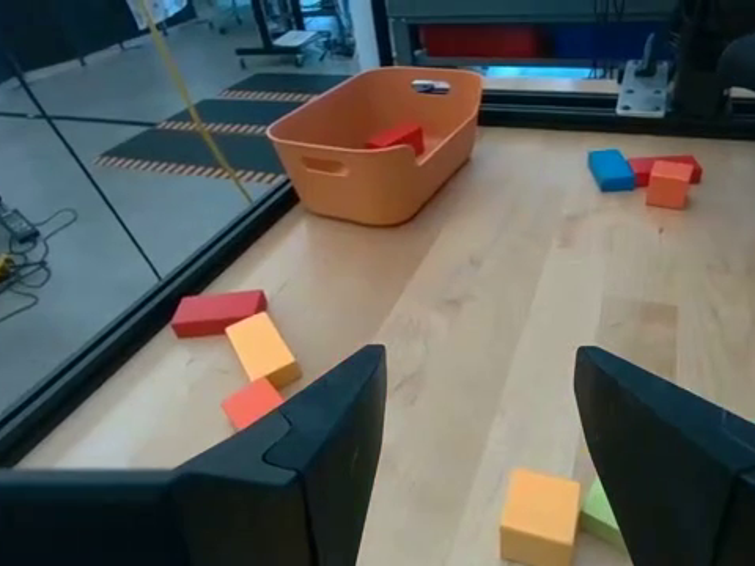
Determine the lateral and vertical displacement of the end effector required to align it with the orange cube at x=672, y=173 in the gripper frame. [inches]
right by 7.4, up by 0.0
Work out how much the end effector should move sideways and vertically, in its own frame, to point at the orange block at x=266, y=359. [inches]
left by 4.5, down by 3.7
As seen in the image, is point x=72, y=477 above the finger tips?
no
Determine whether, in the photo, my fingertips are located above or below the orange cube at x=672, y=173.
below
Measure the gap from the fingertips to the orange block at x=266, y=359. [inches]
9.4
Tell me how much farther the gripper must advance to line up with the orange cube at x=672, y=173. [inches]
13.1
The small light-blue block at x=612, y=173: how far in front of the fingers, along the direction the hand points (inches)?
14.7
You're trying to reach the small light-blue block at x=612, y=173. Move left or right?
right
